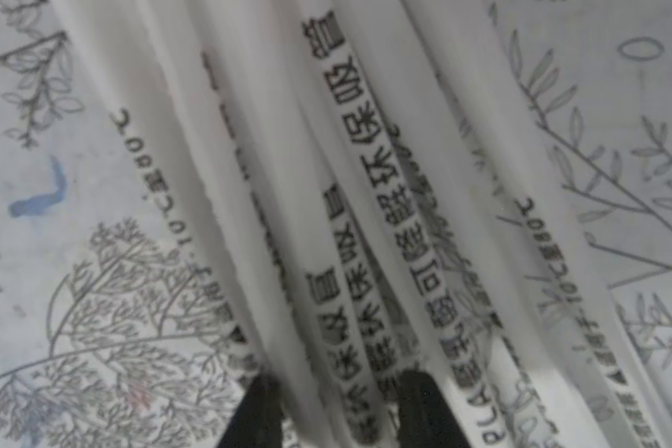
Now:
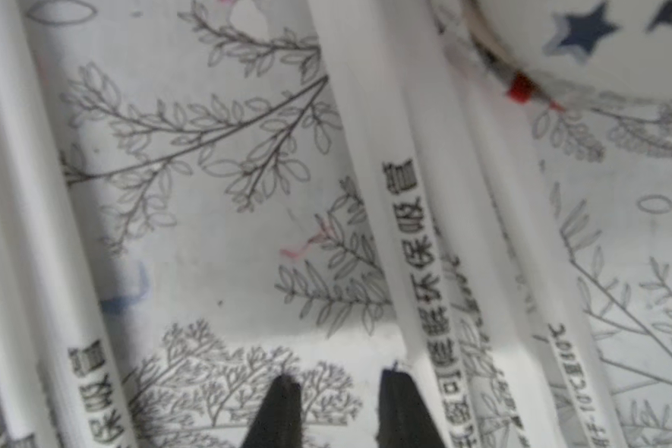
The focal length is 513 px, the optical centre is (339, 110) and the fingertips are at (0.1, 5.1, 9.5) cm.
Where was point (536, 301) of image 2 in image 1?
[499, 173]
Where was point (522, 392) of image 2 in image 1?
[494, 285]
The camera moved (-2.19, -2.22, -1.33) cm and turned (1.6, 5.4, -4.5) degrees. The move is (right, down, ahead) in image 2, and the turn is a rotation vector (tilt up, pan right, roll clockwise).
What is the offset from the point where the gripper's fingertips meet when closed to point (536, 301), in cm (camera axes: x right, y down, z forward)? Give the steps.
In image 1: (499, 173)
Lens distortion: small, but non-square pixels can throw off triangulation
Depth by eye: about 10.7 cm
Right of the camera: about 4.1 cm
Down from the camera: about 3.7 cm
From the fingertips = (right, down, depth) - fingertips = (4.1, 3.7, 10.7) - (0.1, 5.1, 9.5) = (4.0, -1.4, 1.2) cm
If I closed now, would that point be between the fingertips? no
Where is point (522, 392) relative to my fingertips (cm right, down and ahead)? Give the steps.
In image 1: (494, 285)
Lens distortion: small
With the camera's turn undone = (494, 285) rotated by (-1.6, -5.4, 4.5) degrees = (429, 307)
Shift in x = 429 - 522 = -93 px
Pixels from centre = 429 - 339 = 90 px
Depth = (focal length * move right - pixels from centre * move ahead) / shift = (513 * (-2.19) - 90 * (-1.33)) / (-93) = (-1123.47 - (-119.7)) / (-93) = -1003.77 / (-93) = 10.8 cm
Right of the camera: about 3.9 cm
Down from the camera: about 5.6 cm
From the fingertips = (right, down, depth) - fingertips = (3.9, 5.6, 10.8) - (0.1, 5.1, 9.5) = (3.8, 0.5, 1.3) cm
If I closed now, would that point be between the fingertips? maybe
